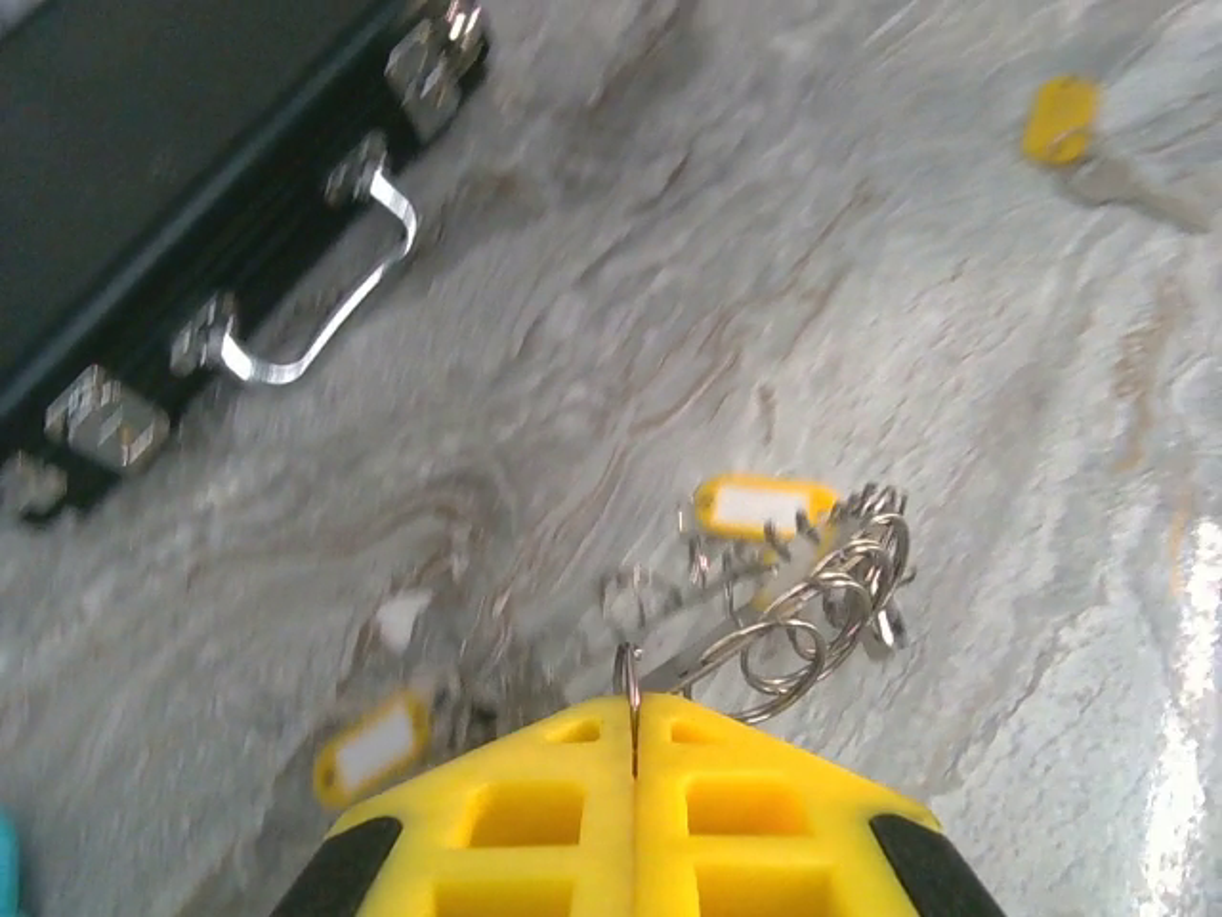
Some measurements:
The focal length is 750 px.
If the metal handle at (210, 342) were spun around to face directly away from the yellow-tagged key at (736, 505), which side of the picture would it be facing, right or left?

left

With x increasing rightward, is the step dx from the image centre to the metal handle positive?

no

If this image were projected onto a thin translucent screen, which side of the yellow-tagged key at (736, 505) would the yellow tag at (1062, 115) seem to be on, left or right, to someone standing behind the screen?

left

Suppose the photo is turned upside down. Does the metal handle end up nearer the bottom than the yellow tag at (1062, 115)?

no

